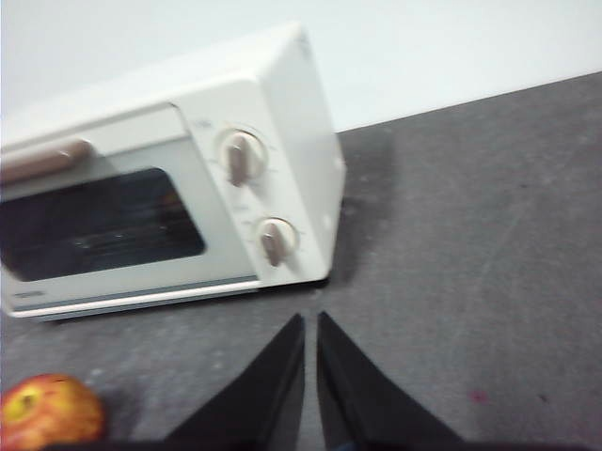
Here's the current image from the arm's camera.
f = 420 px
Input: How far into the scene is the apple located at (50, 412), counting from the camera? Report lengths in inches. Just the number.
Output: 11.2
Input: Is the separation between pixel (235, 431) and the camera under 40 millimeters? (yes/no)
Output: No
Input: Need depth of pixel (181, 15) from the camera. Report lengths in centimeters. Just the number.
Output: 65.1
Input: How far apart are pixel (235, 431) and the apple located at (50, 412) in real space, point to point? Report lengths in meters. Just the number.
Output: 0.284
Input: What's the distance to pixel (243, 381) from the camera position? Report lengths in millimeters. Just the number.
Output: 83
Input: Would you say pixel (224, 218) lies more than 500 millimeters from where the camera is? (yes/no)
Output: No
